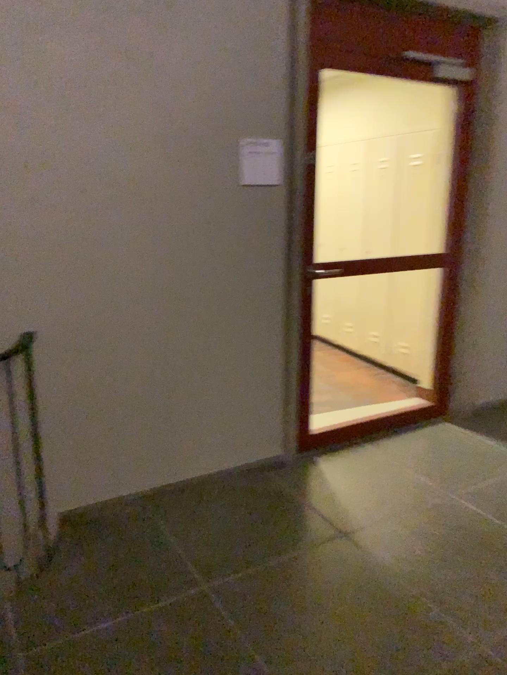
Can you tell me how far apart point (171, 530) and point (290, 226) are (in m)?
1.53

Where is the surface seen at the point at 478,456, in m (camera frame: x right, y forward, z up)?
(1.28, 3.20, -0.72)

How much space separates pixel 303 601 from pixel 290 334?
1.30 meters

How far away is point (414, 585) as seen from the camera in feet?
7.04

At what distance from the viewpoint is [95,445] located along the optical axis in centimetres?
257

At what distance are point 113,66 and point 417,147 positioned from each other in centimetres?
255

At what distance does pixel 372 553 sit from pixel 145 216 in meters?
1.72

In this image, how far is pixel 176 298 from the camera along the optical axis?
261cm

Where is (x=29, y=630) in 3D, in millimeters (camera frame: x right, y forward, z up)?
(-768, 1938, -1034)

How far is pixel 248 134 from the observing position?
2.60 meters

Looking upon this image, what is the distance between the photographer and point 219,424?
9.41 feet

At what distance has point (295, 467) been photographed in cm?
307

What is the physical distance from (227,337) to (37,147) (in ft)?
3.91

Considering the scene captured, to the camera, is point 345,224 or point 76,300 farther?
point 345,224

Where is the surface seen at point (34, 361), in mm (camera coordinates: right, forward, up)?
(-910, 2352, -130)

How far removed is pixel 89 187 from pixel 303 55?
1193mm

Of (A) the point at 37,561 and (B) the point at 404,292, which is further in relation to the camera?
(B) the point at 404,292

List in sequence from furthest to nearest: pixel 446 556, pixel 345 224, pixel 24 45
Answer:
pixel 345 224 → pixel 446 556 → pixel 24 45

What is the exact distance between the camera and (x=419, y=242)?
4145 millimetres

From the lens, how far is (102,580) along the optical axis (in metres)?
2.17

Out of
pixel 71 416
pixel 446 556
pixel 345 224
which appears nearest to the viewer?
pixel 446 556

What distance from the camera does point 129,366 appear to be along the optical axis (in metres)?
2.57

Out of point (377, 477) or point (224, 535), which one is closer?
point (224, 535)
